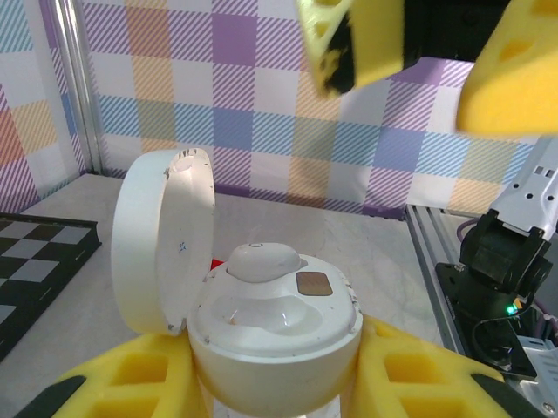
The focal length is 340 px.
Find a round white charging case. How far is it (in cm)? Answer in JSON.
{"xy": [272, 318], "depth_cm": 6.9}
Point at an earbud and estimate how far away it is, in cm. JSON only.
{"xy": [255, 263], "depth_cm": 8.9}
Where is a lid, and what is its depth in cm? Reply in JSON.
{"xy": [150, 224], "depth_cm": 5.8}
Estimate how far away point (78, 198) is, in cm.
67.3
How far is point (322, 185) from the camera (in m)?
0.769
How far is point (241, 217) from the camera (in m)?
0.658
